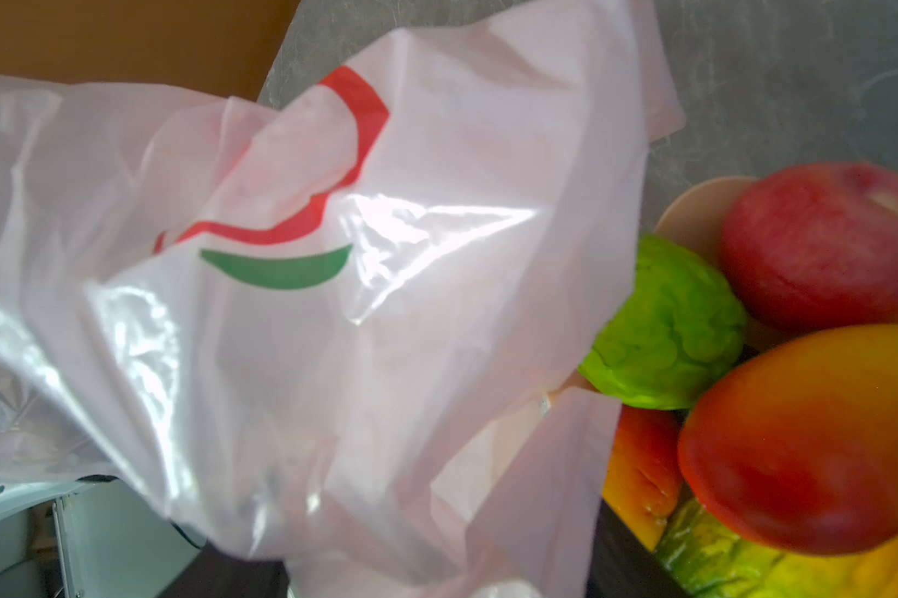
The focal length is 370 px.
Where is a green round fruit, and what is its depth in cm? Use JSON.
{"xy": [668, 345], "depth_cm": 13.1}
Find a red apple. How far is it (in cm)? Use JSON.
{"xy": [843, 239], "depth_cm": 11.5}
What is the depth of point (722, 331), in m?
0.131
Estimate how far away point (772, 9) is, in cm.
21.8
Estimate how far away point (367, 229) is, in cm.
5.8
